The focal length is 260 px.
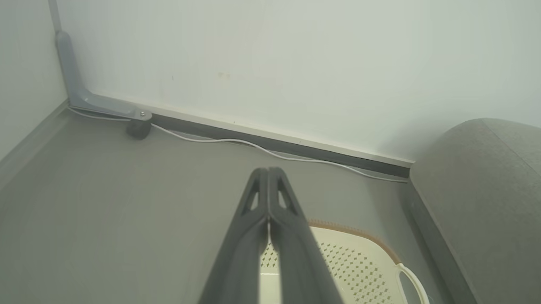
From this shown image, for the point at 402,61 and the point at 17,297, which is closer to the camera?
the point at 17,297

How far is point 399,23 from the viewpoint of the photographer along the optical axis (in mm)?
593

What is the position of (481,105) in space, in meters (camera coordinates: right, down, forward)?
(0.621, -0.137, 0.732)

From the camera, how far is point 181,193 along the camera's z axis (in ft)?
2.117

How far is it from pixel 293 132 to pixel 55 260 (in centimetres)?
64.9

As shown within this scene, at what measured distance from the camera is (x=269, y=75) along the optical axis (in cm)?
69.4

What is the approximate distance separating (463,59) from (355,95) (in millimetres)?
279

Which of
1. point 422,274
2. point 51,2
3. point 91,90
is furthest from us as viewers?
point 91,90

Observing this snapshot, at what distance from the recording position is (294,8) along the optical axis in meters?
0.582

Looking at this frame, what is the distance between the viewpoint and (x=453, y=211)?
0.570 m

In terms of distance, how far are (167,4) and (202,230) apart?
1.689 feet

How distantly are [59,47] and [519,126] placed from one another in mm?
1088

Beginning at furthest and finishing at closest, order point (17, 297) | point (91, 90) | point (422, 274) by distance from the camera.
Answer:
point (91, 90)
point (422, 274)
point (17, 297)

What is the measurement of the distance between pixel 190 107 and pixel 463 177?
0.726 meters

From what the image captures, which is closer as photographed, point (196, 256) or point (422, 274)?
point (196, 256)

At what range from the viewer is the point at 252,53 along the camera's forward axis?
655 millimetres

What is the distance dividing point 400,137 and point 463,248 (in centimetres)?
39.2

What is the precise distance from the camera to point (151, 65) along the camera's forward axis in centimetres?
68.0

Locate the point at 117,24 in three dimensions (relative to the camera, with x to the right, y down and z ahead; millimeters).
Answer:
(-363, -303, 610)

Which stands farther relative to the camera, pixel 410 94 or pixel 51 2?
pixel 410 94

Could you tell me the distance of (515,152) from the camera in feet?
1.622

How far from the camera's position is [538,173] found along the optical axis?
1.466 feet

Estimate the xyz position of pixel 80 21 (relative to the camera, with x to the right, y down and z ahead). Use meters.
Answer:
(-0.450, -0.312, 0.604)
